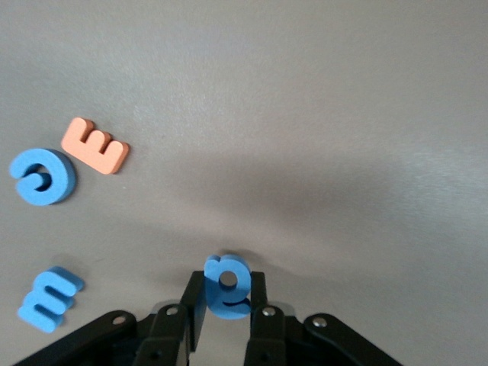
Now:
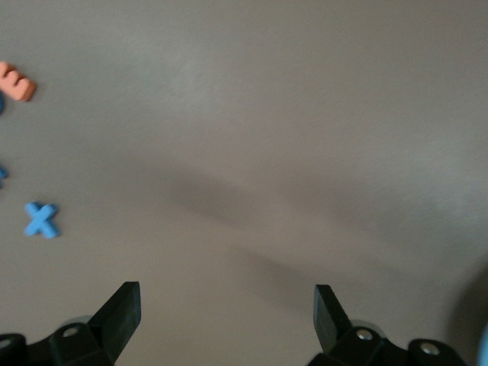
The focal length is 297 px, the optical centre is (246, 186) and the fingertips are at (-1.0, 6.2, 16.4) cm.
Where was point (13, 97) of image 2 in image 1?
[100, 169]
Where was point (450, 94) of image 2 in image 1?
out of view
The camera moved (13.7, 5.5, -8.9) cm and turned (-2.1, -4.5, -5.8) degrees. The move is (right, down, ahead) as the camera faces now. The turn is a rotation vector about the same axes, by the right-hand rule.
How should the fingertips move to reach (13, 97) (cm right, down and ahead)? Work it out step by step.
Same point in image 1: (100, 169)
Lens distortion: small
With the camera's turn undone = (100, 169) rotated by (2.1, 4.5, 5.8) degrees = (130, 146)
Parallax in x = 130 - 13 = 117 px
Pixels from centre = 130 - 246 = -116 px
Depth = (focal length * move right - pixels from centre * move ahead) / parallax = (297 * 13.7 - (-116) * (-8.9)) / 117 = (4068.9 - 1032.4) / 117 = 3036.5 / 117 = 26.0 cm
Right of the camera: about -20.7 cm
Down from the camera: about -7.9 cm
Offset = (right, down, depth) - fingertips = (-20.7, -7.9, 26.0) - (-1.0, 6.2, 16.4) = (-19.7, -14.1, 9.6) cm
If I closed now, would that point be between the fingertips? no
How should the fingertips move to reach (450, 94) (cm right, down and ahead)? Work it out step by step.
Same point in image 1: out of view, so can't triangulate
Depth by eye: about 22.3 cm
Right of the camera: about 15.5 cm
Down from the camera: about -7.0 cm
Offset = (right, down, depth) - fingertips = (15.5, -7.0, 22.3) - (-1.0, 6.2, 16.4) = (16.5, -13.2, 5.9) cm
If I closed now, would that point be between the fingertips? no
